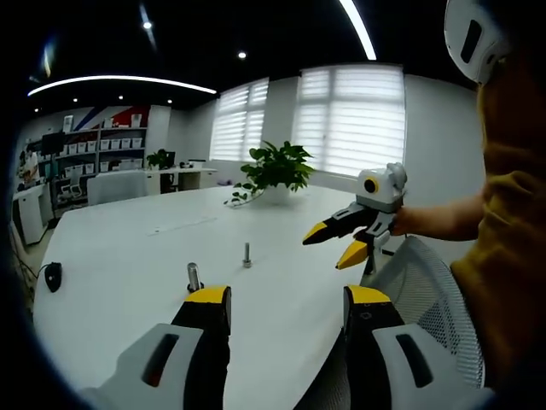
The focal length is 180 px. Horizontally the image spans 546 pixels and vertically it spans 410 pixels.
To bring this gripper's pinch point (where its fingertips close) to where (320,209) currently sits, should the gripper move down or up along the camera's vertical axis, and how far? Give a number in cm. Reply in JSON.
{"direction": "up", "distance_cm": 5.4}

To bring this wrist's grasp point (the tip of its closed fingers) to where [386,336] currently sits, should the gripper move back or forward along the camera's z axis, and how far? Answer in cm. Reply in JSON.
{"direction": "back", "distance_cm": 6.4}

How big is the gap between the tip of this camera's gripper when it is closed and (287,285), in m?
0.26

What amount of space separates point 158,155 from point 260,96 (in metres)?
2.12

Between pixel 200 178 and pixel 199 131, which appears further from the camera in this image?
pixel 199 131

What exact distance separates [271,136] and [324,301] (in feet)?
9.48

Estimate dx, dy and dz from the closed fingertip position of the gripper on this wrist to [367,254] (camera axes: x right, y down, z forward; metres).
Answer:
(0.114, 0.006, 0.111)

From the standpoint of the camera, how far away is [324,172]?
2424mm

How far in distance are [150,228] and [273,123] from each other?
2.74m

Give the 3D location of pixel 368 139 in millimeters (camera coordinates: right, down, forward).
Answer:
(1107, -897, 2036)

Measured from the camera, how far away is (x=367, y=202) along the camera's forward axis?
289 mm

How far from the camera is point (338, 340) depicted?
0.728ft

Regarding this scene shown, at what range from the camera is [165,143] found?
145.33 inches

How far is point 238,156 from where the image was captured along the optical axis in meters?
3.42

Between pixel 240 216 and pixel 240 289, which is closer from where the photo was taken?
pixel 240 289

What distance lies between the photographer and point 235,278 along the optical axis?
355 mm

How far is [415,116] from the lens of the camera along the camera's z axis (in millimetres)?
1548

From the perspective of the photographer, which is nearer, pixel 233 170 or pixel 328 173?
pixel 328 173

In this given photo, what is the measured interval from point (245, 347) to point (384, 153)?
2.38 meters

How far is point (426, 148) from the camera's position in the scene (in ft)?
5.10

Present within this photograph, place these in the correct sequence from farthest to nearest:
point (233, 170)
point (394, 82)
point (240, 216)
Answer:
point (233, 170), point (394, 82), point (240, 216)

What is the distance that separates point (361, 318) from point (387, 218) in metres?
0.23

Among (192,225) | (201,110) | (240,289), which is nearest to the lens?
(240,289)

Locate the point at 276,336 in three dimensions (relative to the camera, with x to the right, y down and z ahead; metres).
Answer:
(-0.009, 0.195, 0.225)

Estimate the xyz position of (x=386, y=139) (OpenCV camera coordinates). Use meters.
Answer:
(1.308, -0.876, 1.900)

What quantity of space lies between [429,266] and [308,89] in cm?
291.6

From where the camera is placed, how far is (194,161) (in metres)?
2.65
